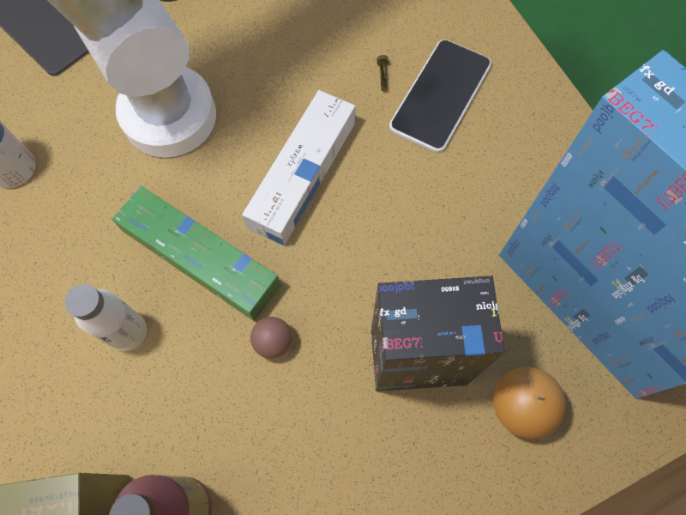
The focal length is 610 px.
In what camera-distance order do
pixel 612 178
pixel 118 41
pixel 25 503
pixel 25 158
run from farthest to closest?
pixel 25 158 → pixel 118 41 → pixel 25 503 → pixel 612 178

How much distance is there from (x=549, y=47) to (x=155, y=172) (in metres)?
1.219

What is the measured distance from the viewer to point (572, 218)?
20.45 inches

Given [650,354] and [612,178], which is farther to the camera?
[650,354]

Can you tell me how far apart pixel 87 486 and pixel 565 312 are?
477mm

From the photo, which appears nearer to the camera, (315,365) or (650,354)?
(650,354)

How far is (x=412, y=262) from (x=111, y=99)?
16.60 inches

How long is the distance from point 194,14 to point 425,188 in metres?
0.386

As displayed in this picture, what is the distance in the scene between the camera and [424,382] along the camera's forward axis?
59.4cm

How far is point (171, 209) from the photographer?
666mm

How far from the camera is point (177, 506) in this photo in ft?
1.611

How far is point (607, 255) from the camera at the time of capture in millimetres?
511

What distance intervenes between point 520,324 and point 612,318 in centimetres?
10.8

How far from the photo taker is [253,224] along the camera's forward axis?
0.672 meters

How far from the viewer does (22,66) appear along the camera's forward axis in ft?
2.547

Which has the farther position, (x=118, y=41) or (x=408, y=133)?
(x=408, y=133)

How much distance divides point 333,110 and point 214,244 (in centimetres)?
20.7

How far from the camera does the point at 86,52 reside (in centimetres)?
77.8

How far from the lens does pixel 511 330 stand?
65.4 cm

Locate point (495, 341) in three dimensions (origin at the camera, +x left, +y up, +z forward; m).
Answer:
(-0.119, -0.065, 0.480)

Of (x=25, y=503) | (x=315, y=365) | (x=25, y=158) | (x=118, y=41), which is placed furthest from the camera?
(x=25, y=158)

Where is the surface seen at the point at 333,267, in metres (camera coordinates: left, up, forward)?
(0.011, -0.011, 0.680)

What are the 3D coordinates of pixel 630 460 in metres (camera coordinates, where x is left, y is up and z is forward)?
(-0.284, -0.200, 0.607)
